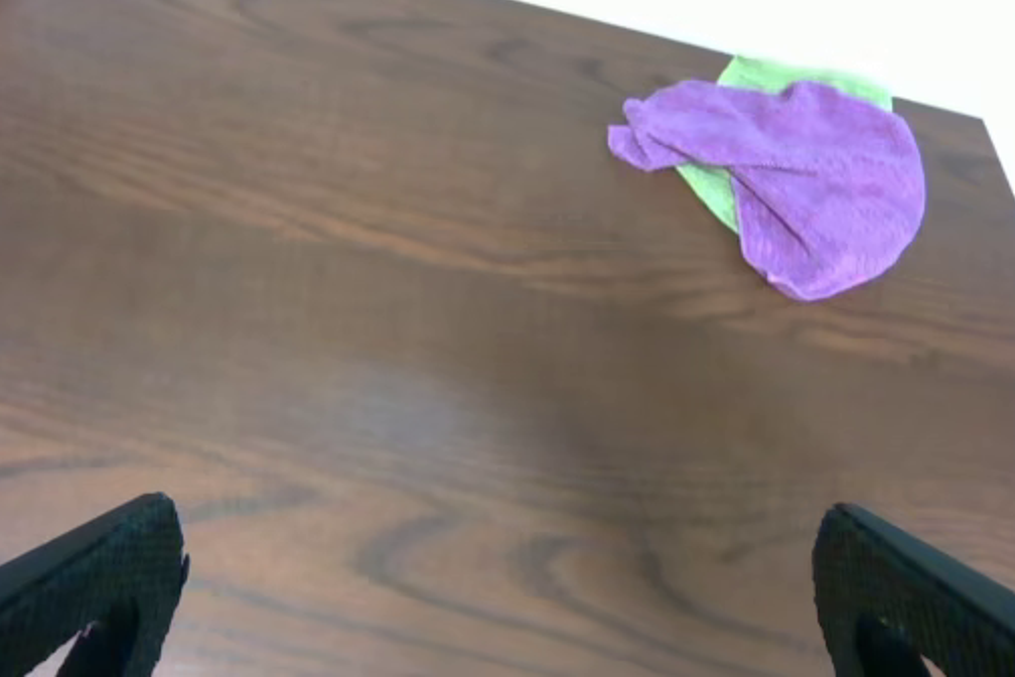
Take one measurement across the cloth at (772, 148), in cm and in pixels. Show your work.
Real span ≈ 23.6 cm
Opposite edges: (691, 81), (898, 253)
Apparent span = sqrt((898 - 691)^2 + (253 - 81)^2) = 269 px
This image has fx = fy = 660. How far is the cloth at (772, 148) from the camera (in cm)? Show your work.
Distance from the camera = focal length * real span / apparent span = 660 * 23.6 / 269 = 57.9 cm
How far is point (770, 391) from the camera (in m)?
0.486
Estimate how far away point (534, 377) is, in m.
0.455
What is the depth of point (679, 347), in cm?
49.0
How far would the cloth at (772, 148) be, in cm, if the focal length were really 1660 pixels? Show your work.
Distance from the camera = focal length * real span / apparent span = 1660 * 23.6 / 269 = 145.6 cm
